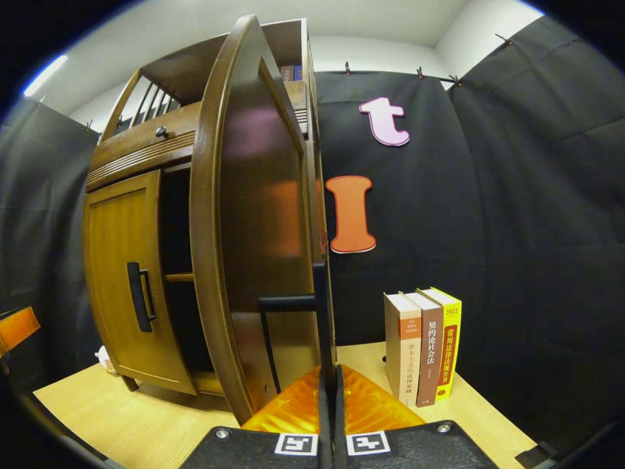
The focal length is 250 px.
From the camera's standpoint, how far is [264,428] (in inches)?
2.45

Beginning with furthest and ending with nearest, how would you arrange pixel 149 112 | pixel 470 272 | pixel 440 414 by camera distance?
pixel 470 272 > pixel 149 112 > pixel 440 414

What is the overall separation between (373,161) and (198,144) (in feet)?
3.082

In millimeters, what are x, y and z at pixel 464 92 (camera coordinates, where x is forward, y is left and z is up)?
(866, -743, 848)

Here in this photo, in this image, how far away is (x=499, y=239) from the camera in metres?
0.800

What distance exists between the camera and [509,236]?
2.479 feet

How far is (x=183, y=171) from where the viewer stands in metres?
0.426

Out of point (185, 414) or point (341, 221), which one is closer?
point (185, 414)

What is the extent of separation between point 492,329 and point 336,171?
3.364 ft

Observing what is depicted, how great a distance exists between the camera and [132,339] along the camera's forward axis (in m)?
0.401

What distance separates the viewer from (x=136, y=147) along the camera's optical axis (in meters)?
0.418

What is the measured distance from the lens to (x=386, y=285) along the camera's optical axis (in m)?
0.908

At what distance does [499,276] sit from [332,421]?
41.77 inches

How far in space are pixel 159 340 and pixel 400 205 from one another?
933 millimetres

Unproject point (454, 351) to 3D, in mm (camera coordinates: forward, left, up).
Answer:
(396, -296, -274)

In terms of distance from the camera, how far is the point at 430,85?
95.5cm

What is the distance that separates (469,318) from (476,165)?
78.2 centimetres

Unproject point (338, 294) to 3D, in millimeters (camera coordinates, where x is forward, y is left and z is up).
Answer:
(919, -99, -263)

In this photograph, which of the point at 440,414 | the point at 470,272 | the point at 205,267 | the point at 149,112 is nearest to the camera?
the point at 205,267

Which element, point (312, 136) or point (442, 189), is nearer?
point (312, 136)

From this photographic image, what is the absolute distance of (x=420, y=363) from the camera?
0.400 m

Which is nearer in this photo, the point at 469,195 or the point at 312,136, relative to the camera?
the point at 312,136

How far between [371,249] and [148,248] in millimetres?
758
